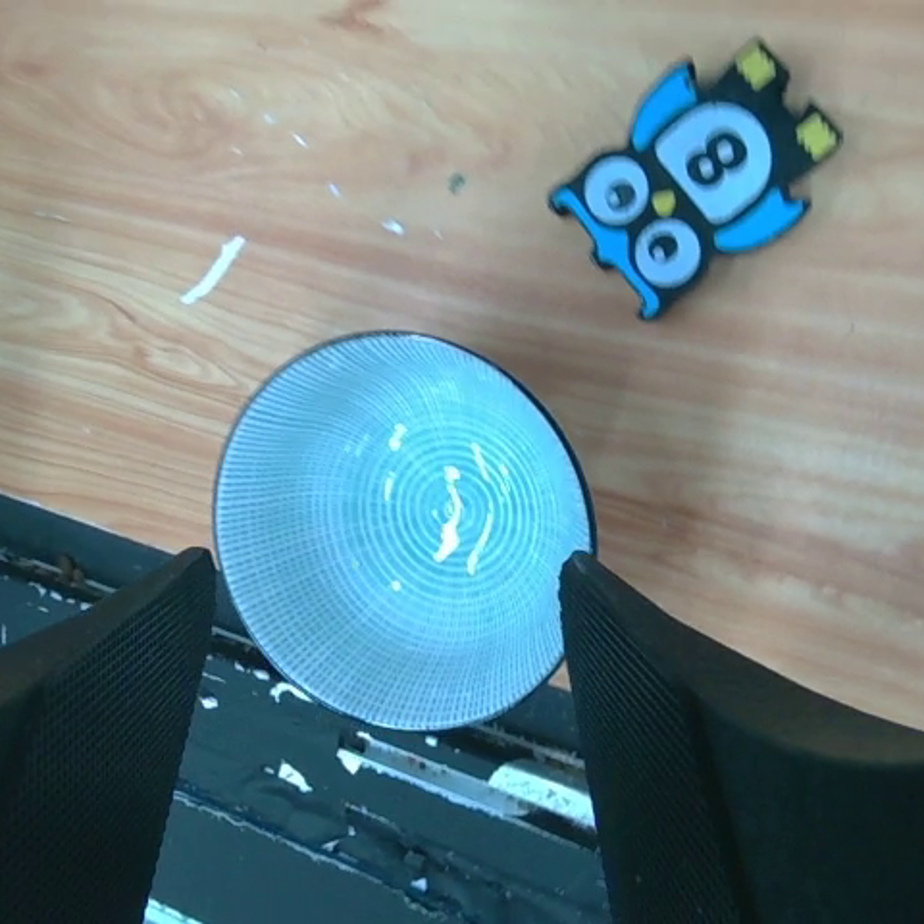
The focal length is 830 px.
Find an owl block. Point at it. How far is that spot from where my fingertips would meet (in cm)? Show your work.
Where the fingertips would meet: at (384, 566), depth ≈ 14.9 cm
Owl block: at (678, 201), depth ≈ 23.0 cm
Ahead = object depth - fingertip depth = 23.0 - 14.9 = 8.1 cm
Right of the fingertips ≈ 7.8 cm
Down from the fingertips ≈ -9.1 cm
Total distance = √(ahead² + right² + down²) = √(8.1² + 7.8² + (-9.1)²) = 14.5 cm
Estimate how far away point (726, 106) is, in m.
0.223
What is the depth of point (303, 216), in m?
0.287
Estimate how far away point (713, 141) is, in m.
0.224
